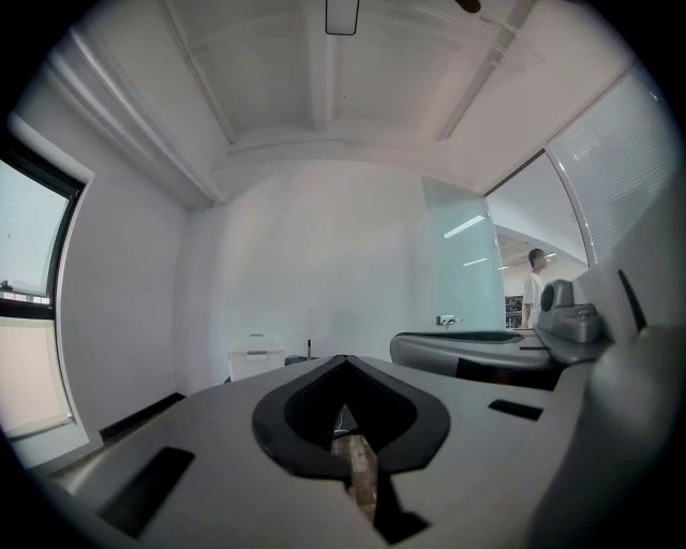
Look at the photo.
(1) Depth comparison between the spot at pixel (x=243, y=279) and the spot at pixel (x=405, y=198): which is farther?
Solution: Between the spot at pixel (x=243, y=279) and the spot at pixel (x=405, y=198), the object deeper in the scene is the spot at pixel (x=405, y=198).
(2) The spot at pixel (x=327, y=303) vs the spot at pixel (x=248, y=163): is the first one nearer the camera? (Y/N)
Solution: Y
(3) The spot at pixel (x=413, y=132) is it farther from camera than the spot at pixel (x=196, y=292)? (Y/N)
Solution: Y
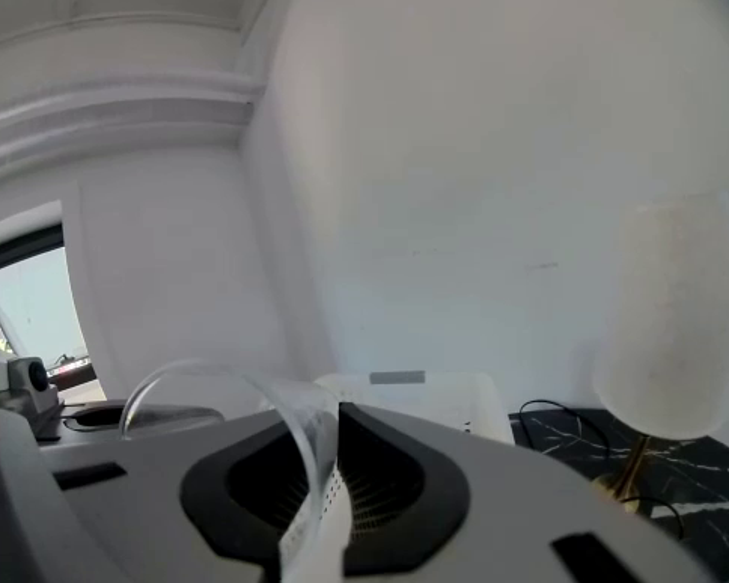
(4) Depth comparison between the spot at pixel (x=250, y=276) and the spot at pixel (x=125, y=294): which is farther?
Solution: Between the spot at pixel (x=250, y=276) and the spot at pixel (x=125, y=294), the object deeper in the scene is the spot at pixel (x=250, y=276).
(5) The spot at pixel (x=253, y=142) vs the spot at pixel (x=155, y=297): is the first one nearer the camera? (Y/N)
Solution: N
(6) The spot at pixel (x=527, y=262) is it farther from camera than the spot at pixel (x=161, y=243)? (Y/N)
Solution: N
